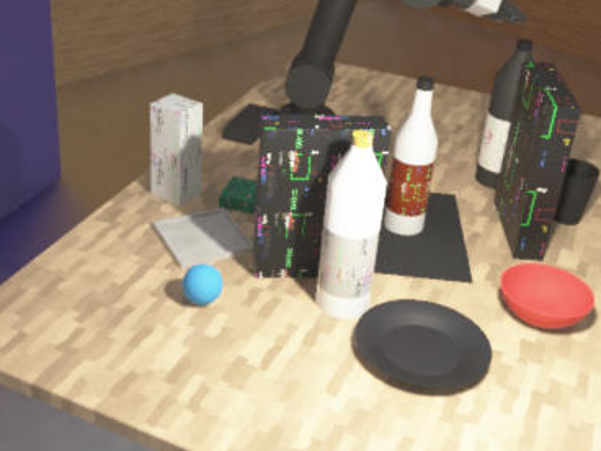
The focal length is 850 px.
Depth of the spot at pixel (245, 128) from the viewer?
1.92 m
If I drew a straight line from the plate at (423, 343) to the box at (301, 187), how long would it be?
0.31 m
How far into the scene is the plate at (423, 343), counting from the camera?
1.37 m
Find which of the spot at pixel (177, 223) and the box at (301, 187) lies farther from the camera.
the spot at pixel (177, 223)
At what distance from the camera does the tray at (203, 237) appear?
1.57 m
